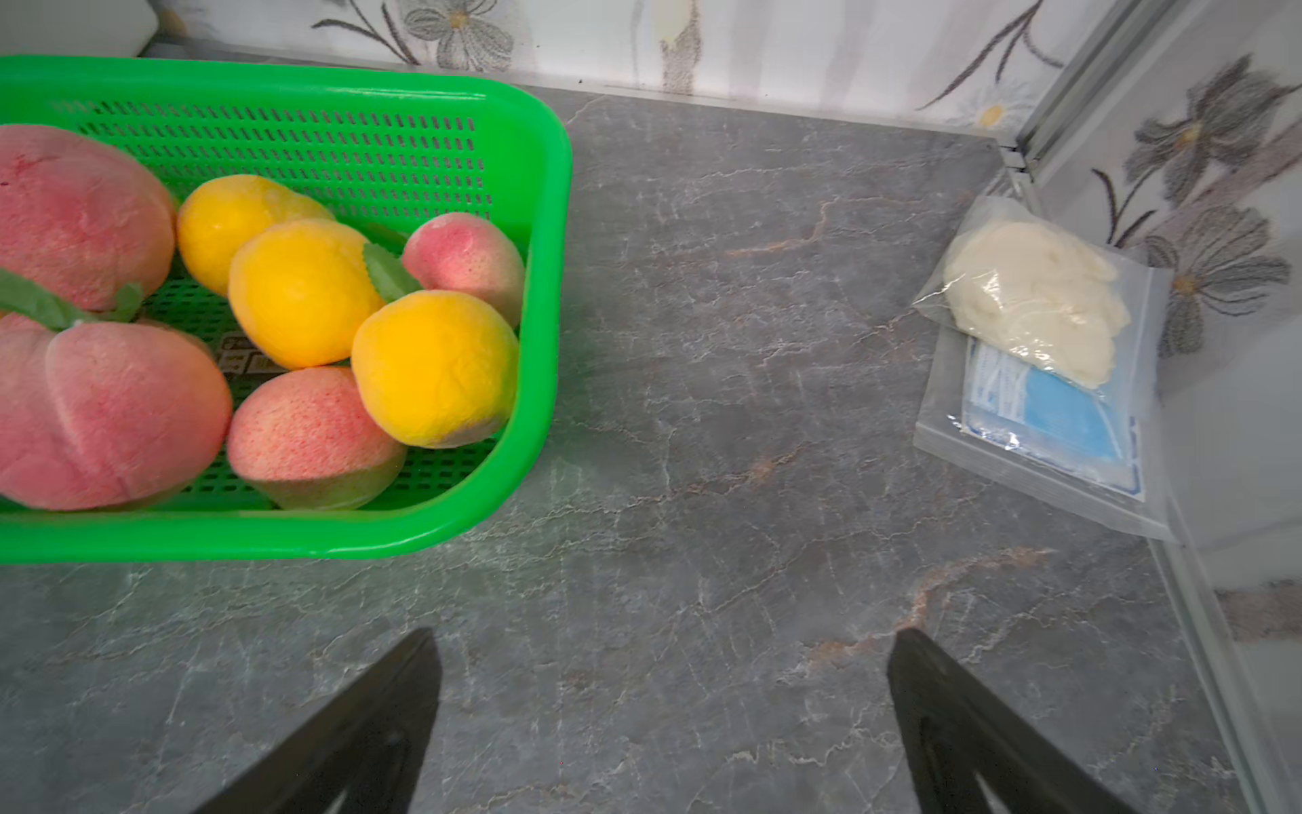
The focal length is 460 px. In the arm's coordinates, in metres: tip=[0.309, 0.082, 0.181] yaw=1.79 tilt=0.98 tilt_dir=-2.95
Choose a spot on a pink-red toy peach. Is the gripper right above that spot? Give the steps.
Pink-red toy peach: pixel (458, 256)
Where the gripper would land: (646, 669)
Gap right in the image ≈ -0.113 m
Gap up in the image ≈ 0.188 m
Image right, in the arm's axes = (cos(yaw), sin(yaw)) = (cos(1.79), sin(1.79)) = (-0.217, 0.976)
Image up, in the arm's axes = (-sin(yaw), cos(yaw)) = (-0.976, -0.217)
Move = gap right · image right + gap up · image up = -0.113 · (-0.217, 0.976) + 0.188 · (-0.976, -0.217) = (-0.159, -0.151) m
Target = tip + move = (0.309, 0.082) + (-0.159, -0.151) = (0.150, -0.069) m
Length of the move = √((-0.159)² + (-0.151)²) = 0.219 m
Lined up (within 0.02 m)? 0.219 ≥ 0.02, so no
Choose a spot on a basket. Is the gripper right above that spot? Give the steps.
Basket: pixel (400, 148)
Where the gripper would land: (646, 669)
Gap right in the image ≈ -0.172 m
Gap up in the image ≈ 0.279 m
Image right, in the arm's axes = (cos(yaw), sin(yaw)) = (cos(1.79), sin(1.79)) = (-0.217, 0.976)
Image up, in the arm's axes = (-sin(yaw), cos(yaw)) = (-0.976, -0.217)
Move = gap right · image right + gap up · image up = -0.172 · (-0.217, 0.976) + 0.279 · (-0.976, -0.217) = (-0.235, -0.228) m
Target = tip + move = (0.309, 0.082) + (-0.235, -0.228) = (0.074, -0.146) m
Length of the move = √((-0.235)² + (-0.228)²) = 0.327 m
Lined up (within 0.02 m)? 0.327 ≥ 0.02, so no
